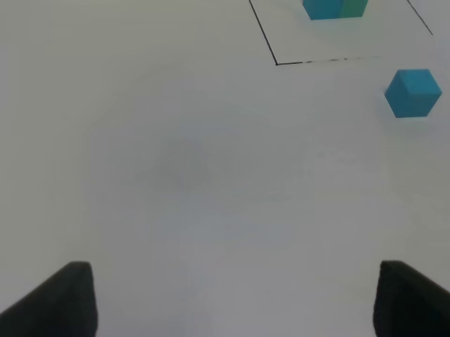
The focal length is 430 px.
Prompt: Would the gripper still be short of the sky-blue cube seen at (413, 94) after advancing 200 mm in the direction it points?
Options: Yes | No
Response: Yes

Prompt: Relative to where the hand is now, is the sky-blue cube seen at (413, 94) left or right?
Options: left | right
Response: right

